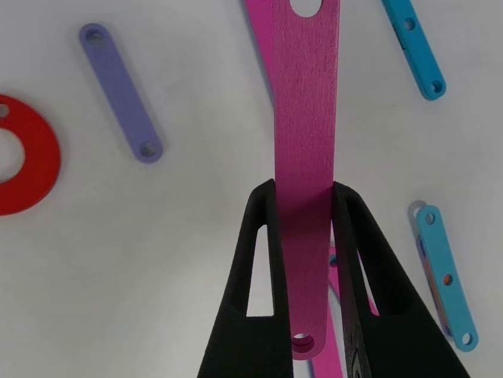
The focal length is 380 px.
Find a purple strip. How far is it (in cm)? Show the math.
Position in the image: (120, 93)
Opposite edges: (88, 24), (154, 162)
Apparent span = √((154 − 88)² + (162 − 24)²) = 153 px
True span ≈ 9.1 cm
Depth = focal length × true span / apparent span = 380 × 9.1 / 153 = 22.6 cm
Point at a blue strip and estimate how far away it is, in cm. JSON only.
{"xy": [445, 278], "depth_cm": 29.6}
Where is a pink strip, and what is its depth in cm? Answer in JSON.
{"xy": [305, 119], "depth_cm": 11.7}
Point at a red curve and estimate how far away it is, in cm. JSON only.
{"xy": [43, 158], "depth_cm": 22.2}
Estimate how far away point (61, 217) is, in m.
0.227
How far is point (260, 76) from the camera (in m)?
0.260
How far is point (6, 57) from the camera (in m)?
0.220
